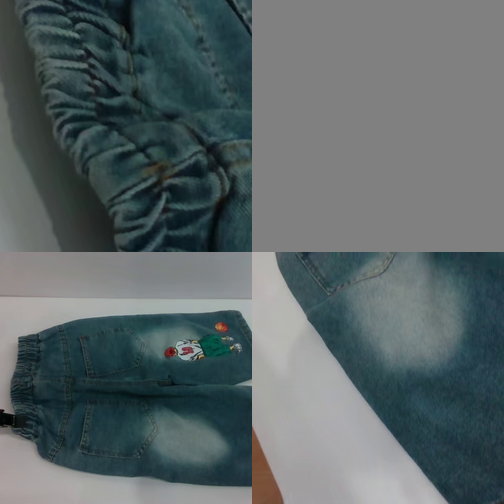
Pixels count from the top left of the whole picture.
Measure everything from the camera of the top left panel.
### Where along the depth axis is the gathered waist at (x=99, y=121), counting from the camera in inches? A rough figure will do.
8in

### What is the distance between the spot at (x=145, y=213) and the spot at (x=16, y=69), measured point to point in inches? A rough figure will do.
3in

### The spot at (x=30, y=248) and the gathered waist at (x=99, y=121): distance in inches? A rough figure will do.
2in

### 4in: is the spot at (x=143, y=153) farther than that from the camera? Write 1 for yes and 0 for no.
1

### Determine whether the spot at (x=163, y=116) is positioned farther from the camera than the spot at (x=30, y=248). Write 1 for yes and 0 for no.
1

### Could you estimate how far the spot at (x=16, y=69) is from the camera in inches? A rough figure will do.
9in

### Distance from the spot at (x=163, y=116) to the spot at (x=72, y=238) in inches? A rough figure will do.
2in

